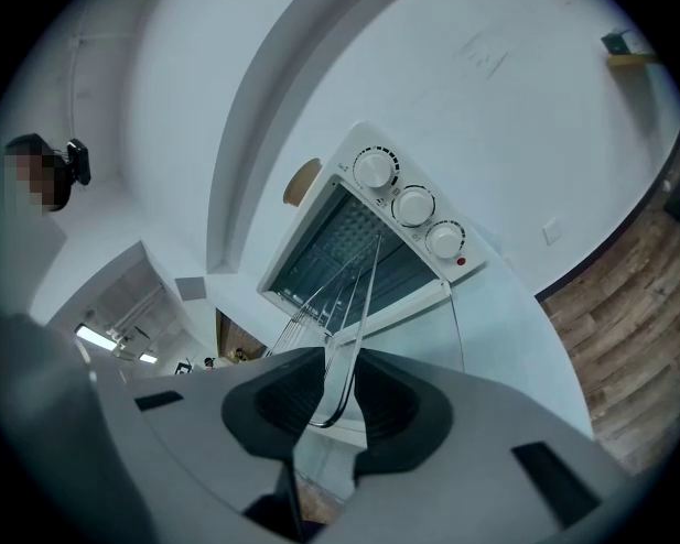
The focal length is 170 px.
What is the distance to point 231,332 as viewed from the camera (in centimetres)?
223.7

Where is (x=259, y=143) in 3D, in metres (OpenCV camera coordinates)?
(-0.314, -0.498, 0.516)

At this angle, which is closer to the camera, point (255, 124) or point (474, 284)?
point (474, 284)

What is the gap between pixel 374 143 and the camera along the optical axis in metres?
0.15

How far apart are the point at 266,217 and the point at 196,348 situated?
4953 millimetres

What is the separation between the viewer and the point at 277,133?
48.0cm

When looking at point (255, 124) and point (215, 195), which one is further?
point (215, 195)

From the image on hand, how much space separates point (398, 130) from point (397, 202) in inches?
15.76

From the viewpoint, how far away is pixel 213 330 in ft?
7.21

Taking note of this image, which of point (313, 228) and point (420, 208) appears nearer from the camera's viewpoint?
point (420, 208)

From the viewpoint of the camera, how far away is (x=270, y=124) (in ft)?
1.52

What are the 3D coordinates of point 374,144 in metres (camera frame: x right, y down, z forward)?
(0.036, -0.136, 0.150)

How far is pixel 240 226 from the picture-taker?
81.2cm

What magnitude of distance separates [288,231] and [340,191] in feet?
0.33

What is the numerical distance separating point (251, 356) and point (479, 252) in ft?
11.22

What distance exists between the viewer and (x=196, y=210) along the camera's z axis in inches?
25.25

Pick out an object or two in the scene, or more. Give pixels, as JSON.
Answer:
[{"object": "wire", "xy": [373, 275]}]

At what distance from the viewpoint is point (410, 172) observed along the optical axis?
6.13 inches
